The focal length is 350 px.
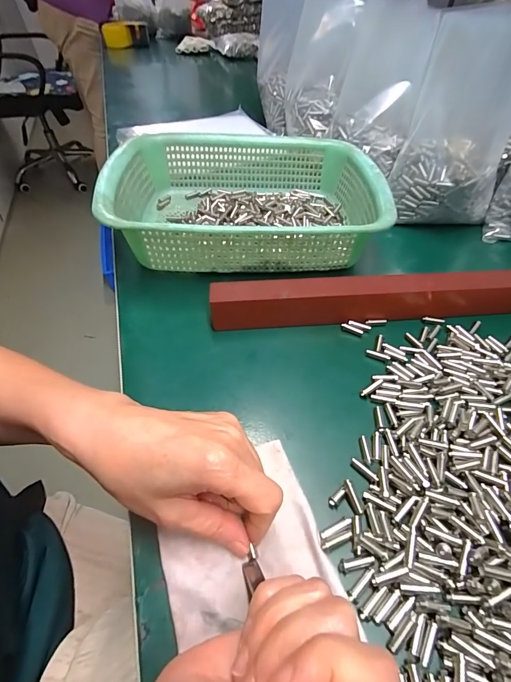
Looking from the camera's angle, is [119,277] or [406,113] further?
[406,113]

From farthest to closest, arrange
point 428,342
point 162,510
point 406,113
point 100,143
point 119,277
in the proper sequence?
1. point 100,143
2. point 406,113
3. point 119,277
4. point 428,342
5. point 162,510

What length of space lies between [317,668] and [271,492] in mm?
81

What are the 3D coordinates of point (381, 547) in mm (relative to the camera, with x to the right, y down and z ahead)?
(76, 122, 211)

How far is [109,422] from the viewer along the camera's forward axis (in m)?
0.206

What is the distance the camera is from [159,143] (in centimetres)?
44.2

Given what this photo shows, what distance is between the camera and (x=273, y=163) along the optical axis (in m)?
0.471

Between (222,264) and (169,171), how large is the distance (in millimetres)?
195

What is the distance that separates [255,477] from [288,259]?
0.770ft

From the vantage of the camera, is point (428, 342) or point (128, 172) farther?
point (128, 172)

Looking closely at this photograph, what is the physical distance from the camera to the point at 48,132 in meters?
2.037

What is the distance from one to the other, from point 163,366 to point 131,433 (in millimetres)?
123

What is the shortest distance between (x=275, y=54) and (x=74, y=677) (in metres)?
0.931

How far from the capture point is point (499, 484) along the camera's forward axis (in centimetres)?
22.5

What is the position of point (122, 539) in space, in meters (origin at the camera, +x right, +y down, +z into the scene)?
(-0.133, 0.201, 0.386)

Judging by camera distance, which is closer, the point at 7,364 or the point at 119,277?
the point at 7,364

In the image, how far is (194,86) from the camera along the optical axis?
47.52 inches

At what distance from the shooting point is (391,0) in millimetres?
396

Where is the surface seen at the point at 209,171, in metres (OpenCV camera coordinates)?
(-0.059, -0.234, 0.477)

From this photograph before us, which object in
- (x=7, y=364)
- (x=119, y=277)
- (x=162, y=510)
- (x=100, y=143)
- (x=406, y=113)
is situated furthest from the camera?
(x=100, y=143)

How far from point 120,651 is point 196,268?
0.306m

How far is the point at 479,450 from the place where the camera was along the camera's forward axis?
0.792ft

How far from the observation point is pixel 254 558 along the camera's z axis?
210 millimetres
